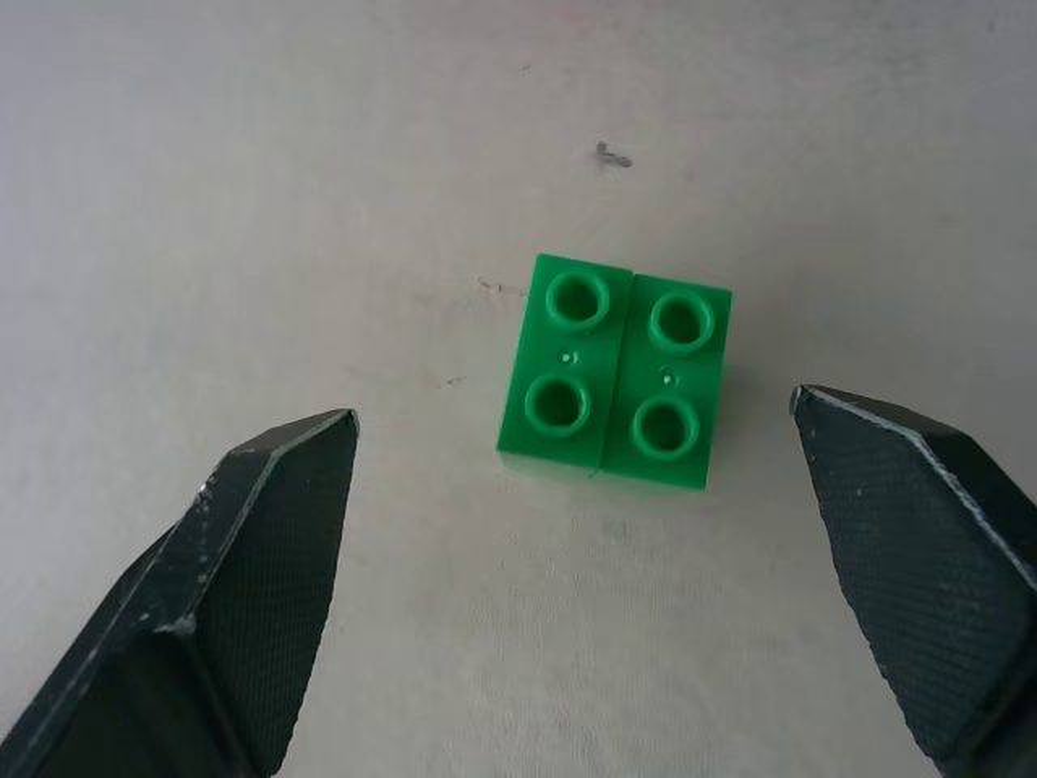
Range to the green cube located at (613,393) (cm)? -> 10.2 cm
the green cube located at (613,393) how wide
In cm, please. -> 3.2 cm
